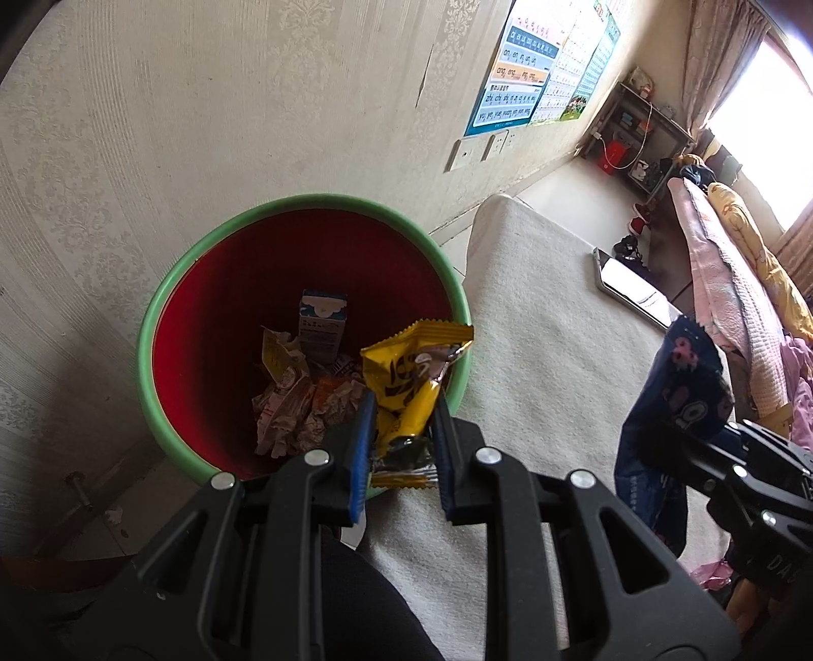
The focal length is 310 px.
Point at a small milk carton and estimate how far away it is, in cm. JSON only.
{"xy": [323, 326], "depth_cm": 33.4}
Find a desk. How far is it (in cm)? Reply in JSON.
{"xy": [534, 326], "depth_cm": 27.5}
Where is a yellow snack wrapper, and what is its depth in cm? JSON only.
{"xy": [407, 366], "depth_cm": 12.5}
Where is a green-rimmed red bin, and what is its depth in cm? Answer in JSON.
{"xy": [153, 326], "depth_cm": 17.2}
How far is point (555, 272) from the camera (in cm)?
32.3
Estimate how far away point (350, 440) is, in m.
0.090
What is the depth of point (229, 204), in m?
0.304
